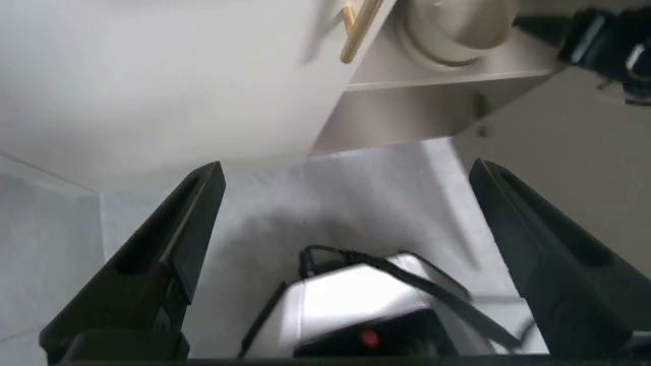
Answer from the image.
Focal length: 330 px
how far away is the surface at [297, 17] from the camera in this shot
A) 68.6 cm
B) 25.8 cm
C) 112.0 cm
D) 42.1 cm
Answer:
B
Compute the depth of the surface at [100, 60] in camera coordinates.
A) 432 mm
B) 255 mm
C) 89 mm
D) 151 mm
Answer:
B
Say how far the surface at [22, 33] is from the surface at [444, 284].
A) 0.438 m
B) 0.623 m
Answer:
B
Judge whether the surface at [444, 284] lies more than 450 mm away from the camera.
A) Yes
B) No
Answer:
A
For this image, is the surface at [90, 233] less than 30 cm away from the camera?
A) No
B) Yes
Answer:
A
